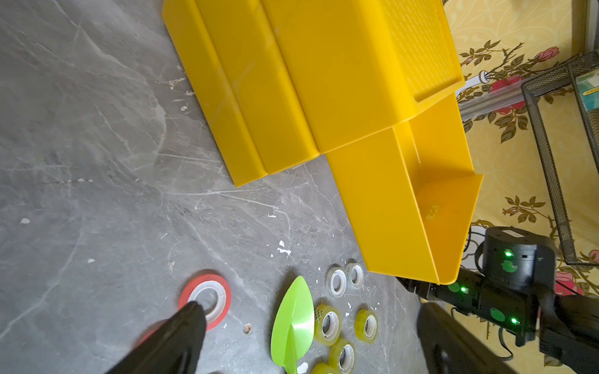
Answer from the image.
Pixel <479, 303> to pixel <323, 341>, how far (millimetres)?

223

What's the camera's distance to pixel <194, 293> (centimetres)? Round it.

24

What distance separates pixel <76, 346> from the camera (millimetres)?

185

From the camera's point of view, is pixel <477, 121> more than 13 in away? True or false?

true

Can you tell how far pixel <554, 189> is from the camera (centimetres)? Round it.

55

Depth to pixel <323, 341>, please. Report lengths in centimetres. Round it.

32

